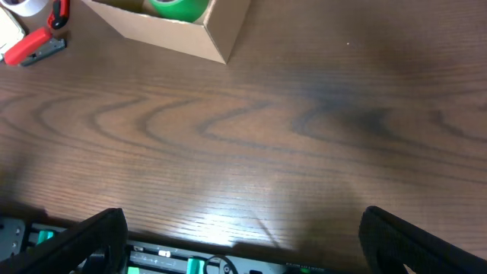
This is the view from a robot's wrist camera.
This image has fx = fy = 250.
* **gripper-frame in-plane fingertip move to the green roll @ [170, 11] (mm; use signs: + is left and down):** [107, -87]
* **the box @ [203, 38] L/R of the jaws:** left
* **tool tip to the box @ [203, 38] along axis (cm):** 25.7
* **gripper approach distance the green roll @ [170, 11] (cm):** 33.0
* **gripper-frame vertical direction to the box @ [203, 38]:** up
